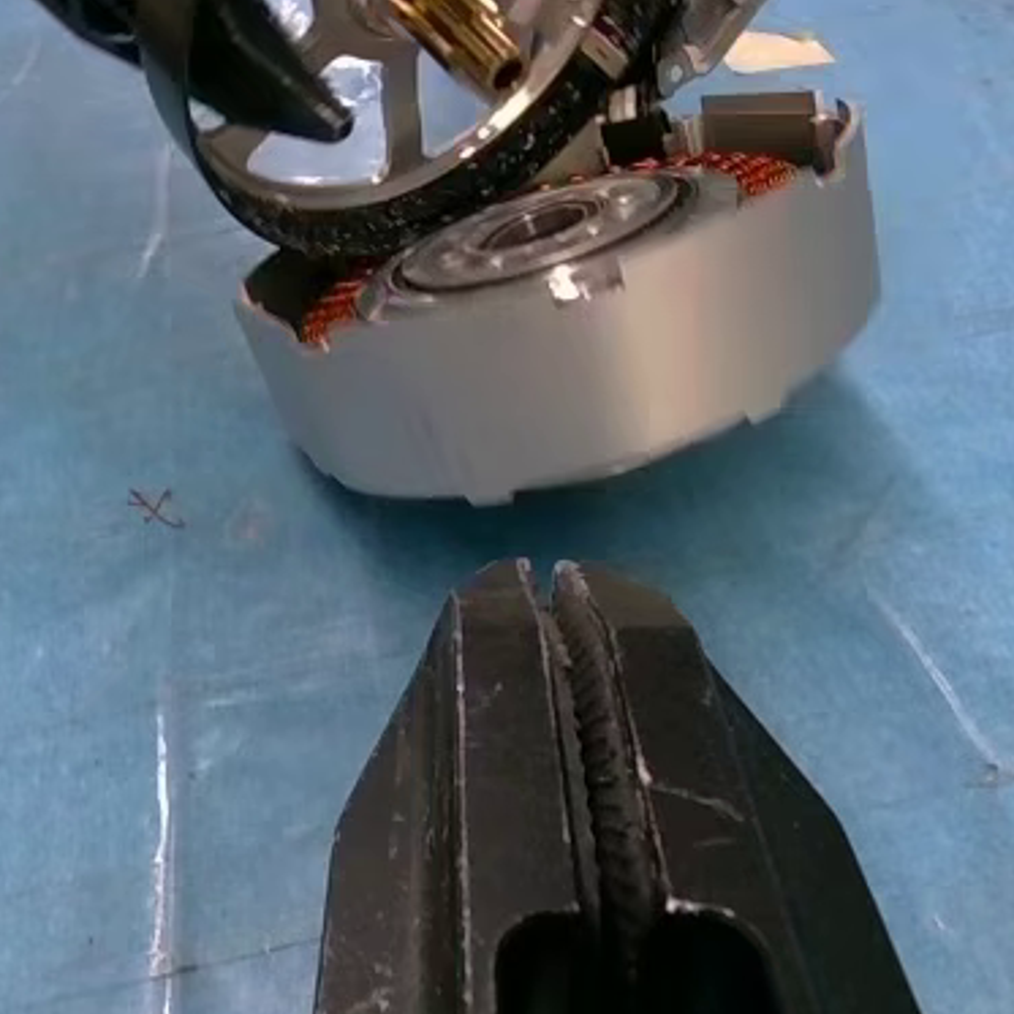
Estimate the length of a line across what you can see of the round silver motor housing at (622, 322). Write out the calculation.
True size: about 8.6 cm
Edge pixels: (279, 411), (877, 257)
Apparent size = sqrt((877 - 279)^2 + (411 - 257)^2) = 618 px
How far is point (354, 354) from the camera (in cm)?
13.9
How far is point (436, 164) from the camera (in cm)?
15.0
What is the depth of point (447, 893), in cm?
6.3
